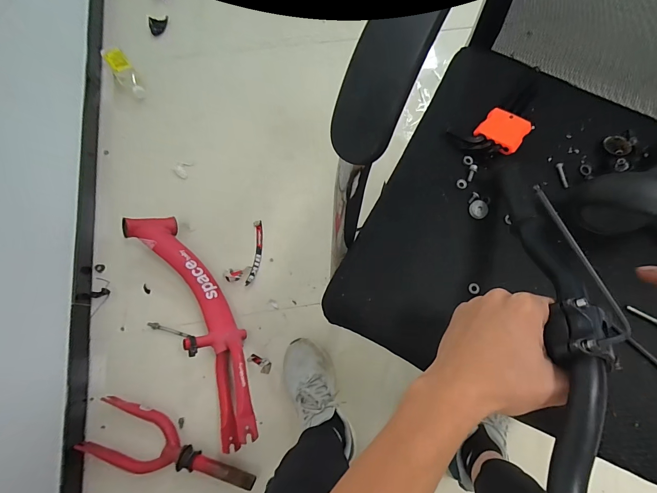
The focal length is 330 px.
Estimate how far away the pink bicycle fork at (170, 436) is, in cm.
70.1
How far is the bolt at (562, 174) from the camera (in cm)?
41.0
